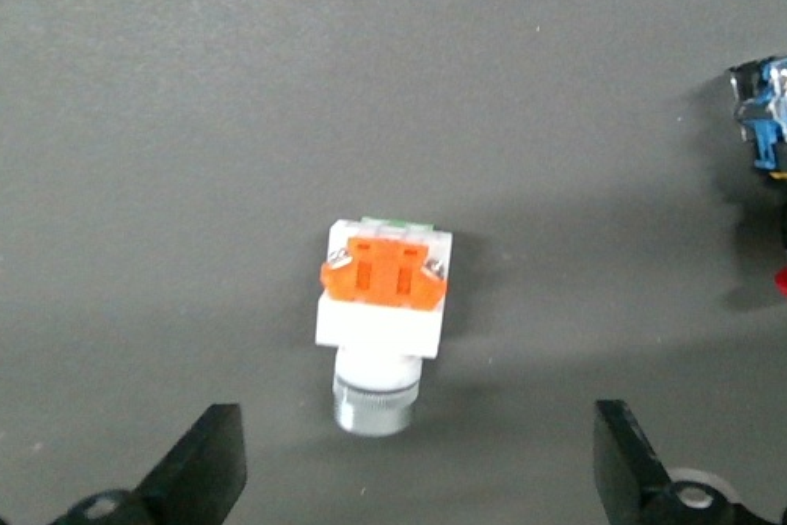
Prompt: offset fingertips→the orange block @ (x=384, y=301), gripper frame, all three axes
(Unit: cm) Number only. Count left and down and forward as positive.
Response: [1.1, -3.5, 1.6]

